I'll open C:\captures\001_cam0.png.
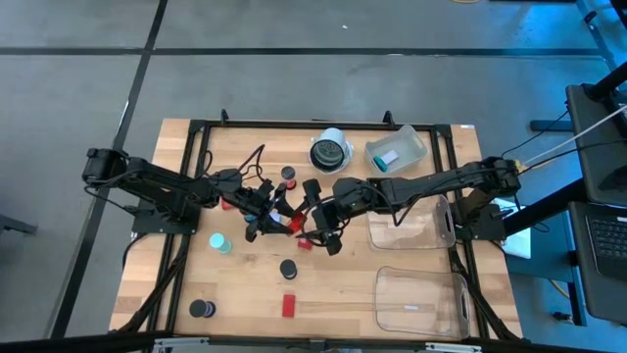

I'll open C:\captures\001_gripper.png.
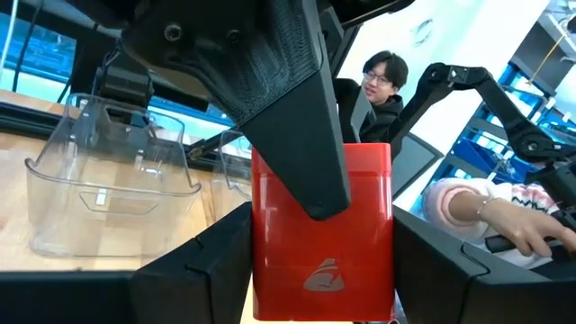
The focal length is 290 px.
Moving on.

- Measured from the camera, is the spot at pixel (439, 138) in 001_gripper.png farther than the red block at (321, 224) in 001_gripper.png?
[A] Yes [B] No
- A
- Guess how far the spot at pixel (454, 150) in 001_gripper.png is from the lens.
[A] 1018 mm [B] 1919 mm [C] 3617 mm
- C
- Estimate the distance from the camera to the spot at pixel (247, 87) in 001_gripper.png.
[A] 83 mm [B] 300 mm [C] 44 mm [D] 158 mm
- A
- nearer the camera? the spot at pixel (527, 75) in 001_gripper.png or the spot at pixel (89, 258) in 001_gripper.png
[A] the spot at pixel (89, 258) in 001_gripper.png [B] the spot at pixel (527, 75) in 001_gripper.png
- A
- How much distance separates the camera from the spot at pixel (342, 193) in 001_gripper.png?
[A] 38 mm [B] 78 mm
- B
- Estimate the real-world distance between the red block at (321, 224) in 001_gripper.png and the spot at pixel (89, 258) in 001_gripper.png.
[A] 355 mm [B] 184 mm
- A
